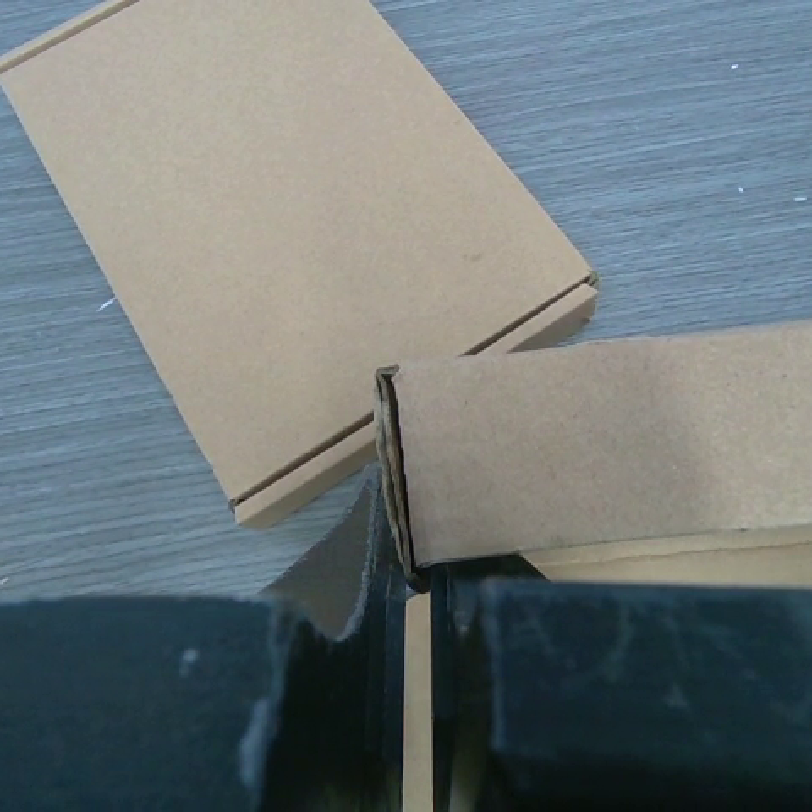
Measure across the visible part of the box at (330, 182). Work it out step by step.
Physical size ≈ 13.0 cm
Edge pixels: (119, 299), (460, 112)
Size in the image = √((460 − 119)² + (299 − 112)²) = 389 px
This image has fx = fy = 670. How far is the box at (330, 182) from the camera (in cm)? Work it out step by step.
Distance from the camera = focal length × physical size ÷ size in the image = 670 × 13.0 ÷ 389 = 22.4 cm
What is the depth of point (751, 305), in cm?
23.3
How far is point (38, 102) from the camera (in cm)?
23.8
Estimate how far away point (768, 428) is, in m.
0.098
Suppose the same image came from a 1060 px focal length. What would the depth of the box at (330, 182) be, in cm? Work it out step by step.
Distance from the camera = focal length × physical size ÷ size in the image = 1060 × 13.0 ÷ 389 = 35.4 cm
